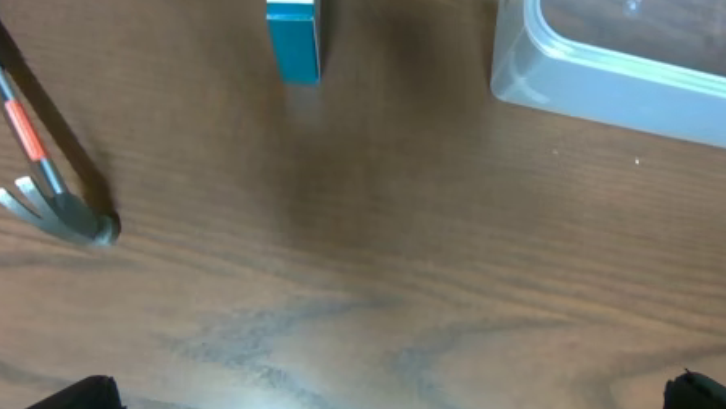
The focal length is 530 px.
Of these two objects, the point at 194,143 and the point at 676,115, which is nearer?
the point at 676,115

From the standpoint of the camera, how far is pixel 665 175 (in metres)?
0.311

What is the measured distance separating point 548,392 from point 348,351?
117mm

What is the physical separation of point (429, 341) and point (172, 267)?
0.475 ft

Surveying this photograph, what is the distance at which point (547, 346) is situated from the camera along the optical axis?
292 mm

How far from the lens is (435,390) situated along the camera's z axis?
286mm

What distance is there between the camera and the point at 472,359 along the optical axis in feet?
0.950

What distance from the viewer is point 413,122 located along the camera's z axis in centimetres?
30.7

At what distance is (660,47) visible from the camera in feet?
1.053

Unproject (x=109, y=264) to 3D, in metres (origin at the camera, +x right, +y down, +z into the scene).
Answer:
(-0.133, 0.032, 0.287)

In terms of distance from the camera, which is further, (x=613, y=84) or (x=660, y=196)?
(x=660, y=196)

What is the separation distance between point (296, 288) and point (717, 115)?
231 millimetres

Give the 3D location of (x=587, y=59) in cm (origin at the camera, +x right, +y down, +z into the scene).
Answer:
(9.6, -6.2, 21.6)

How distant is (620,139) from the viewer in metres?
0.312

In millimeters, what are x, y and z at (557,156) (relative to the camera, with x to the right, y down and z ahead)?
(117, -29, 309)

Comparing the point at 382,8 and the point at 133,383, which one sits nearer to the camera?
the point at 133,383

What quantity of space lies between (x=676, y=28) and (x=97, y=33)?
350mm

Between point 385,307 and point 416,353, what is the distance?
30 mm

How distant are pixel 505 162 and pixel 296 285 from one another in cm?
14.0

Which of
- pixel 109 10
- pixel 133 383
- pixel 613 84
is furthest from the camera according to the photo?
pixel 109 10

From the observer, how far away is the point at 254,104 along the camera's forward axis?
11.94 inches

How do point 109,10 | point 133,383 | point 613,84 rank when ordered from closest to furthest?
point 613,84 < point 133,383 < point 109,10

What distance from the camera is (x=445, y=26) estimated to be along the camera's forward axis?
316mm
